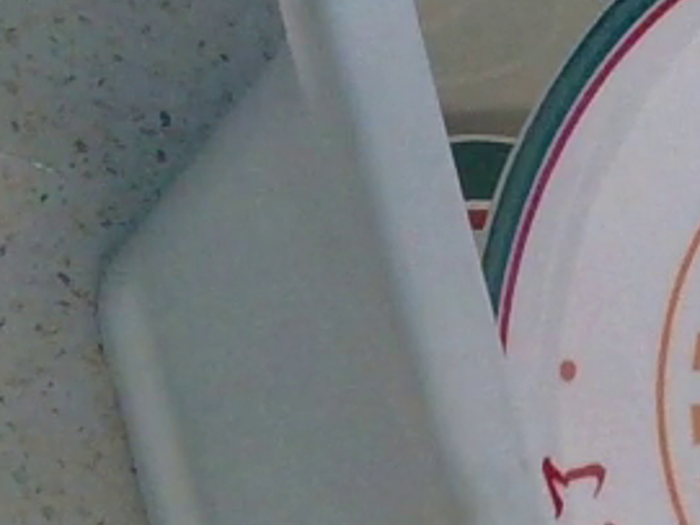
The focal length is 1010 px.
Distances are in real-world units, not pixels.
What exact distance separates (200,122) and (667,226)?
7.09 inches

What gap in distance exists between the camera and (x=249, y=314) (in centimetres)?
19.2

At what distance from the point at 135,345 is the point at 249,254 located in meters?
0.075

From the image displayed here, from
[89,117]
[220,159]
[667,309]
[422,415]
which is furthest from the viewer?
[89,117]

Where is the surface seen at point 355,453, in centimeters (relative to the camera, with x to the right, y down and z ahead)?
(0.1, 3.0, 15.9)

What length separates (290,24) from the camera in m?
0.126

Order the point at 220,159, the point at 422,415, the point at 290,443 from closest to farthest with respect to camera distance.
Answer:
the point at 422,415 → the point at 290,443 → the point at 220,159

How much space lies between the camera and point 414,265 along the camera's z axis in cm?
11.8

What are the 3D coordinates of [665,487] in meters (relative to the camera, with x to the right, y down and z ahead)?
(0.052, 0.037, 0.158)

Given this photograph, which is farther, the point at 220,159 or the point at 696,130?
the point at 220,159

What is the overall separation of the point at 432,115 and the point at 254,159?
67 millimetres

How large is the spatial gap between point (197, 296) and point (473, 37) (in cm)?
8.2

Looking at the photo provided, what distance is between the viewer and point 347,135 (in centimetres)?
12.1

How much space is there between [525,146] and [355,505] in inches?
2.47

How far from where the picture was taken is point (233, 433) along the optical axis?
0.205 meters

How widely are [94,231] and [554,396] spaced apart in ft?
0.554

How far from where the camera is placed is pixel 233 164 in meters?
0.194

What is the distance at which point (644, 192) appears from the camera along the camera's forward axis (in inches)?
6.27

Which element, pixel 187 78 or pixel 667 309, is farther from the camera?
pixel 187 78

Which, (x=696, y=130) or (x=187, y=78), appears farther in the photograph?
(x=187, y=78)

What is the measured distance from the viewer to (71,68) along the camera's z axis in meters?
0.295

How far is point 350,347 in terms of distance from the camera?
0.157m

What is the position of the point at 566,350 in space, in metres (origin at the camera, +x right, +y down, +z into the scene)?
(0.034, 0.014, 0.155)
